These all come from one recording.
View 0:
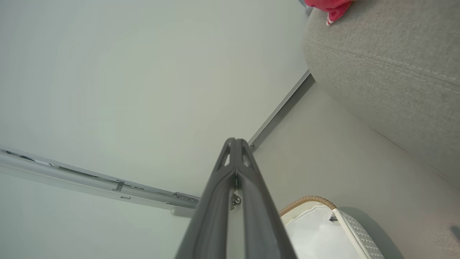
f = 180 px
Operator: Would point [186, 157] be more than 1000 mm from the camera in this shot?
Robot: no
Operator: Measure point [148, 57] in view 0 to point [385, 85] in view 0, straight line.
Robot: ~587 mm
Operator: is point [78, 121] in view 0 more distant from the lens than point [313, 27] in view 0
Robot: yes
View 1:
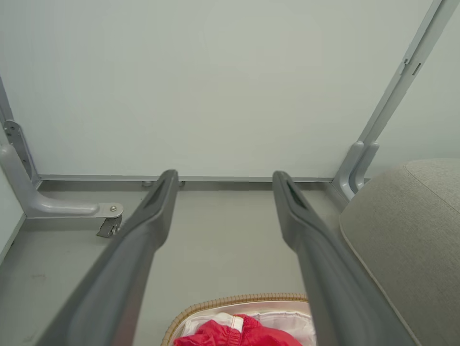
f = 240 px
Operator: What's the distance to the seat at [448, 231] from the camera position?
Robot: ~397 mm
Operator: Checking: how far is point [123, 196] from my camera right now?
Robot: ~705 mm
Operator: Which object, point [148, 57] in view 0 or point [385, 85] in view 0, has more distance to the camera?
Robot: point [148, 57] in view 0
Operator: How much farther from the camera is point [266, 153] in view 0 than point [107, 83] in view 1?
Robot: 299 mm
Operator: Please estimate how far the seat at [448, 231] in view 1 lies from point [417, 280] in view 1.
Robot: ~104 mm
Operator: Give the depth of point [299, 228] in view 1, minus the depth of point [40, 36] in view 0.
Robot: -377 mm
